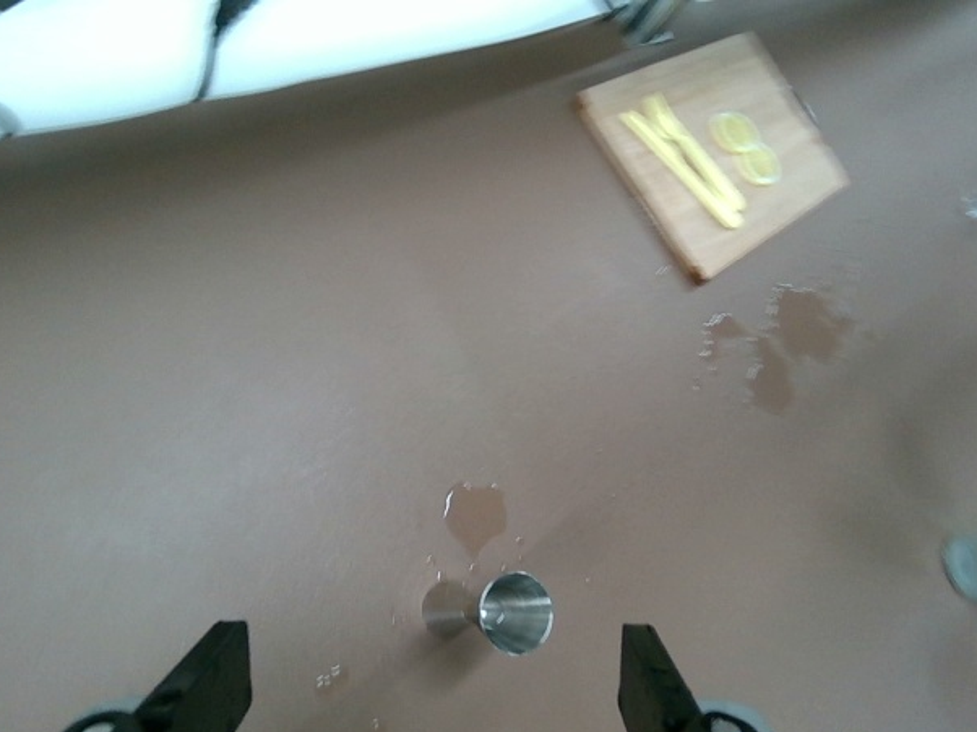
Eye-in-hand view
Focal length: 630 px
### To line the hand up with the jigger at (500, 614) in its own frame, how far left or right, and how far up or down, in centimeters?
Right by 2.4 cm, down by 8.7 cm

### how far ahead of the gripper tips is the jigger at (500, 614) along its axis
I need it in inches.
8.1 in

